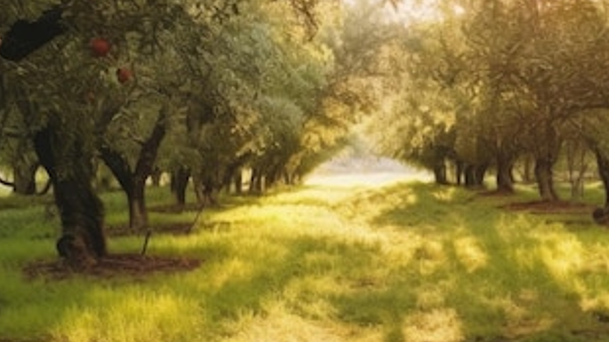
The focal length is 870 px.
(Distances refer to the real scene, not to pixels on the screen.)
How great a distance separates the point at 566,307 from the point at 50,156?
33.3ft

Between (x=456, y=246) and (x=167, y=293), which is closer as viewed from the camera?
(x=167, y=293)

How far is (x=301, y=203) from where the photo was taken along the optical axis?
151ft

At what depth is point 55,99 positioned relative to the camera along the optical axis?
10116mm

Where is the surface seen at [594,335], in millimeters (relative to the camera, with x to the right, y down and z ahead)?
(3865, 2177, 11705)

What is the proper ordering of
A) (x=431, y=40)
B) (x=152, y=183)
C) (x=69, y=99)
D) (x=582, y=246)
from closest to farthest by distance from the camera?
(x=69, y=99)
(x=582, y=246)
(x=431, y=40)
(x=152, y=183)

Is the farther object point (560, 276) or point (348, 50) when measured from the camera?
point (348, 50)

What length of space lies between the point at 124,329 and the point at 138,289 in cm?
301

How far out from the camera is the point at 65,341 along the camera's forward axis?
11.5 metres

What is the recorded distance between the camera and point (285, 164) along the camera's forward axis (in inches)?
2640

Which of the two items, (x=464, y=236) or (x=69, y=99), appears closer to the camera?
(x=69, y=99)

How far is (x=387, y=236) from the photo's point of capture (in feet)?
86.5

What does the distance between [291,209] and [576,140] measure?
13.0 metres

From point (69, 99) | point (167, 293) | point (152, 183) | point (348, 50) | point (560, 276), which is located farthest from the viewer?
point (152, 183)

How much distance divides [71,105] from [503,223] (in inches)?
818

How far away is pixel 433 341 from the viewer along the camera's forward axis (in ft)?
38.5

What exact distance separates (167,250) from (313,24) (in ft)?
41.2

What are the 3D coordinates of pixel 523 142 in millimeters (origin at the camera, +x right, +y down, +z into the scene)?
(10673, -1392, 42144)

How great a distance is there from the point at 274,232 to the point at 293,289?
9875 mm

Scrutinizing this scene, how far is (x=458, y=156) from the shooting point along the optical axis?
205 feet

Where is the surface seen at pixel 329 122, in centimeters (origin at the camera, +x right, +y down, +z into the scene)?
(155, -303, 5447)

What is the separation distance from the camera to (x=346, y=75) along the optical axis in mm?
55753

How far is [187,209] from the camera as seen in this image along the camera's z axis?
1553 inches
